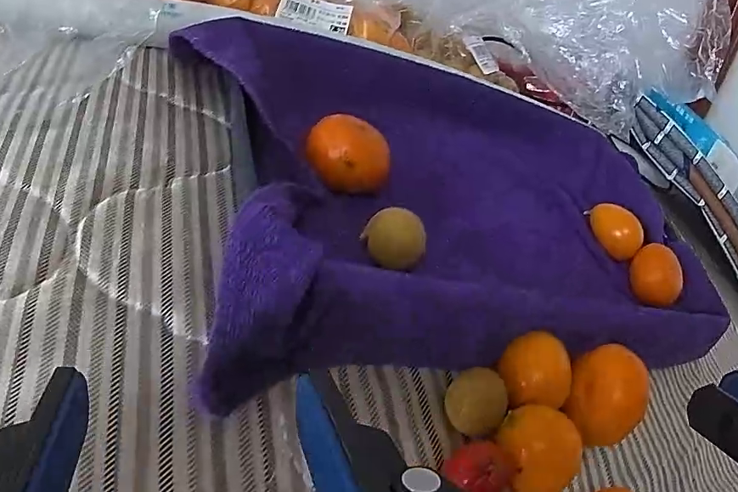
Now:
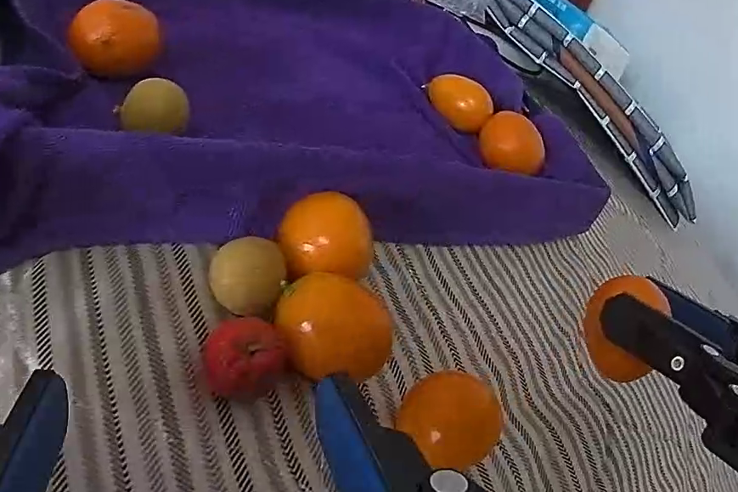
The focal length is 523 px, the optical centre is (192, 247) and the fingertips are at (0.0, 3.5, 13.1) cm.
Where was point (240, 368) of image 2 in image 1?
[479, 486]
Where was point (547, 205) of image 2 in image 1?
[683, 335]
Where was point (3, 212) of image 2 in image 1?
[292, 336]
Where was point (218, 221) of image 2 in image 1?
[454, 352]
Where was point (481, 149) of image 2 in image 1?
[632, 279]
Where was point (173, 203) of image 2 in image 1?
[423, 335]
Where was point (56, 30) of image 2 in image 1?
[292, 139]
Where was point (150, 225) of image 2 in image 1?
[402, 353]
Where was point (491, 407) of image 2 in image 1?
out of view
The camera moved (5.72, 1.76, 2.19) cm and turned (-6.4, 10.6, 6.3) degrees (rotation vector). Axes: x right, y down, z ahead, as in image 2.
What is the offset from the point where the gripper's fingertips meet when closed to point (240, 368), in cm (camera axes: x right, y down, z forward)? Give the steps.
In image 1: (479, 486)
Lens distortion: too large to triangulate
Depth ~ 13.2 cm
Right of the camera = (x - centre x) * depth / focal length = (240 - 192) * 13.2 / 523 = 1.2 cm
Down from the camera = (y - centre y) * depth / focal length = (368 - 247) * 13.2 / 523 = 3.1 cm
From the fingertips = (right, down, depth) - fingertips = (1.2, 3.1, 13.2) - (0.0, 3.5, 13.1) = (1.2, -0.4, 0.1) cm
Between the fingers? yes
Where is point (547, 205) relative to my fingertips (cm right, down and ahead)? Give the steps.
In image 1: (683, 335)
Lens distortion: too large to triangulate
Depth ~ 21.3 cm
Right of the camera ~ 17.4 cm
Down from the camera ~ -2.1 cm
From the fingertips = (right, down, depth) - fingertips = (17.4, -2.1, 21.3) - (0.0, 3.5, 13.1) = (17.4, -5.6, 8.2) cm
Between the fingers? no
